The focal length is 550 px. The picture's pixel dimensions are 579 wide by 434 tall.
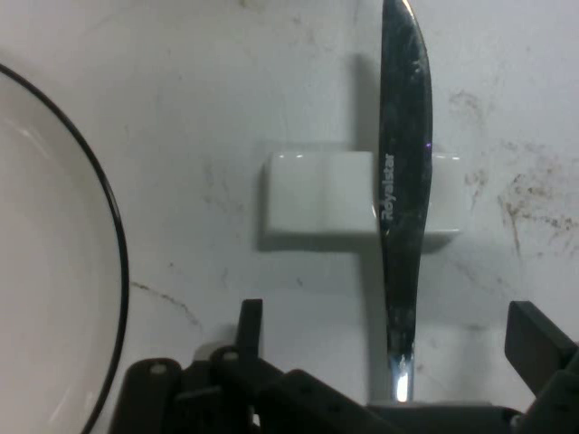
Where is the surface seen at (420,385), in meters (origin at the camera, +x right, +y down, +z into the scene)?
(0.048, 0.063, 0.203)

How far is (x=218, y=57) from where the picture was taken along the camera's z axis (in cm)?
21.4

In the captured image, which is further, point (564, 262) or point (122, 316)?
point (564, 262)

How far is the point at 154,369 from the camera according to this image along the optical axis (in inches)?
4.75

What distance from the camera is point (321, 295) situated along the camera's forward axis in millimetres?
206

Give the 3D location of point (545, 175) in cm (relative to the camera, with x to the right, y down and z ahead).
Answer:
(9.8, -1.6, 21.1)

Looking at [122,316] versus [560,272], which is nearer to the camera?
[122,316]

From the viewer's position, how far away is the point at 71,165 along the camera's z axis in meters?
0.206

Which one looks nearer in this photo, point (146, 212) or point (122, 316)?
point (122, 316)

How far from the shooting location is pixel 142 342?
0.204m

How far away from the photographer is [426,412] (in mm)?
104

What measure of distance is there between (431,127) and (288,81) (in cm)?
5.9

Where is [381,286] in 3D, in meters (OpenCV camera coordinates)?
(0.034, 0.026, 0.207)

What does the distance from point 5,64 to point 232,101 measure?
0.089 meters

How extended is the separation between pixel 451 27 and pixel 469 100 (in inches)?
1.18

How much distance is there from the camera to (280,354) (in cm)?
20.4

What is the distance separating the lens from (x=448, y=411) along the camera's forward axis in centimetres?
10.4

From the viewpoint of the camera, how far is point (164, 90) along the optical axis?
213mm

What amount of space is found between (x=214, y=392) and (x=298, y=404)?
0.026 metres

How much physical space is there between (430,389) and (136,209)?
129 mm
